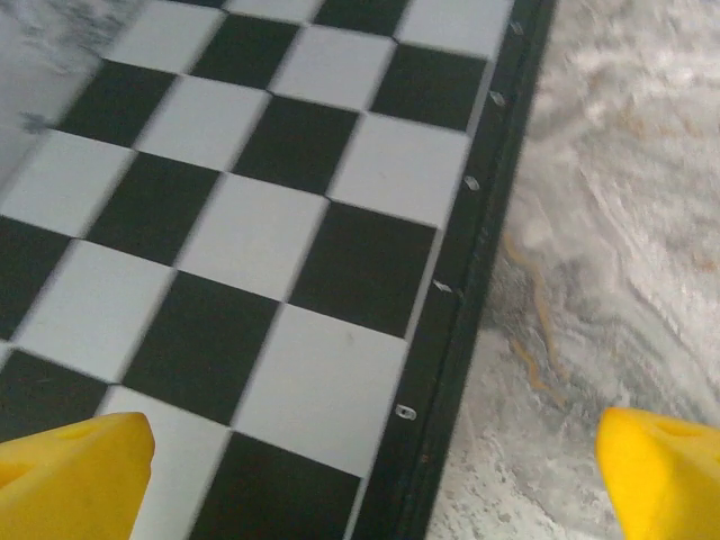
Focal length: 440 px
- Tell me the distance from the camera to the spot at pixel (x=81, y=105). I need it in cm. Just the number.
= 18
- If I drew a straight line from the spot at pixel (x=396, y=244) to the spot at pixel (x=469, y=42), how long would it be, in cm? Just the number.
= 10
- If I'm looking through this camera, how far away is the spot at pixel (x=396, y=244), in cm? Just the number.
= 14
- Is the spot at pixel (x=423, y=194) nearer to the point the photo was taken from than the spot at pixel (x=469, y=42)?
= yes
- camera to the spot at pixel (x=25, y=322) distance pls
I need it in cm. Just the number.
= 14
